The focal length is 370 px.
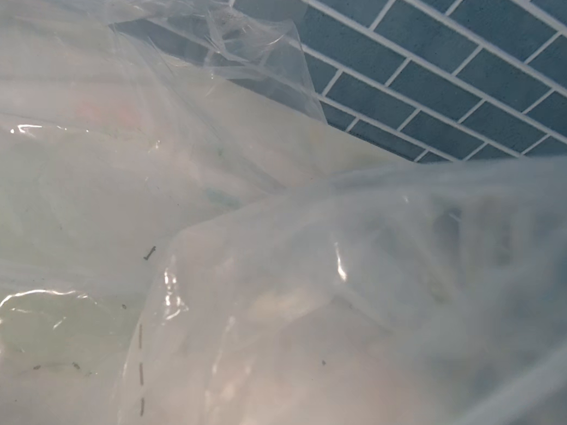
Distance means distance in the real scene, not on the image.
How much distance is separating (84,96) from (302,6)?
236mm

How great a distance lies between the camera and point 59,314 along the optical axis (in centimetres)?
18.9

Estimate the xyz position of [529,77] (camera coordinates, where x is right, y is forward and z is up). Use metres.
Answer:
(0.265, 0.509, 0.138)

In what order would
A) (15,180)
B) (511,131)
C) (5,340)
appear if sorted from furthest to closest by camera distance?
1. (511,131)
2. (15,180)
3. (5,340)

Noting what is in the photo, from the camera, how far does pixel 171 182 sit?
291mm

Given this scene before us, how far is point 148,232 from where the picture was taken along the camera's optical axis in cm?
25.4

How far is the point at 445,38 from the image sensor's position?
0.46 m

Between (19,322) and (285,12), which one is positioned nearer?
(19,322)

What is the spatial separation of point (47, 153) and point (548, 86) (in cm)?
54.8

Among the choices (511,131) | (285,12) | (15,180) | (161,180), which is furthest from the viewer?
(511,131)

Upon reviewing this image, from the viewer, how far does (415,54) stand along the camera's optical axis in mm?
465

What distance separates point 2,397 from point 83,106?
21.9cm

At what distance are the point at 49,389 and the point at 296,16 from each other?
0.39m

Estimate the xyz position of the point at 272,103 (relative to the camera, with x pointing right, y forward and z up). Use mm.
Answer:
(-17, 422, 110)

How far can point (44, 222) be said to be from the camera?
21.4 cm

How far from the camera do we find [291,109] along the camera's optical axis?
434 mm

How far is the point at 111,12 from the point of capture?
0.36m

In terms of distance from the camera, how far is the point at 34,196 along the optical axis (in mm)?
220

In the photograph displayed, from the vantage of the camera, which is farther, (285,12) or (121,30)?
(285,12)

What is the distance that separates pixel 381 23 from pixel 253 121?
0.537ft

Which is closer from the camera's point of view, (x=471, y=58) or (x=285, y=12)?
(x=285, y=12)

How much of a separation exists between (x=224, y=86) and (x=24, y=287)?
278 mm

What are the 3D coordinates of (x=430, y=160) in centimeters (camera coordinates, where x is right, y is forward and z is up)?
(19.3, 58.0, 6.3)
